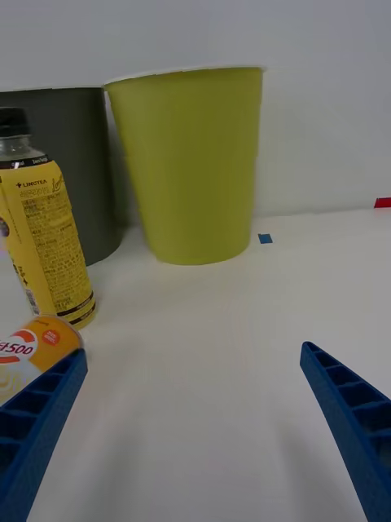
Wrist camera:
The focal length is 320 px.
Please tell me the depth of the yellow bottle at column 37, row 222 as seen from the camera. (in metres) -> About 0.27 m.
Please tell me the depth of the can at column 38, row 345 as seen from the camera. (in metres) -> About 0.23 m.
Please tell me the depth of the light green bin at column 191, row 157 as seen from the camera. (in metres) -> About 0.36 m.
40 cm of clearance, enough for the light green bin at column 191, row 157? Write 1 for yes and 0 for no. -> 1
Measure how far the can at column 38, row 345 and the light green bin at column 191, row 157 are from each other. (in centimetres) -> That's roughly 25 cm.
